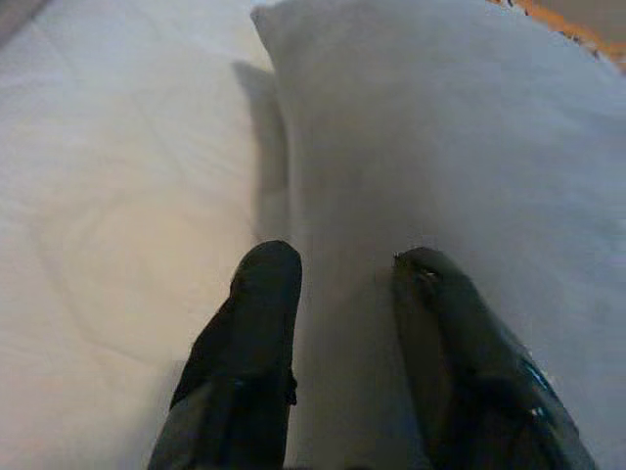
Prompt: Guess how far the spot at pixel (x=541, y=61) is from the lens. Measure in inches.
Response: around 8.0 inches

Prompt: The spot at pixel (x=293, y=98) is how far from the camera in inches?
Response: around 10.2 inches

Prompt: Quick check: how far is the spot at pixel (x=541, y=61) from the spot at pixel (x=117, y=357) in inches?
Response: around 9.9 inches

Prompt: How much distance separates the camera from the spot at pixel (x=117, y=357) in inches?
Response: around 6.9 inches

Prompt: Camera-wise, the spot at pixel (x=474, y=258) or the spot at pixel (x=306, y=93), which is closer?
Response: the spot at pixel (x=474, y=258)

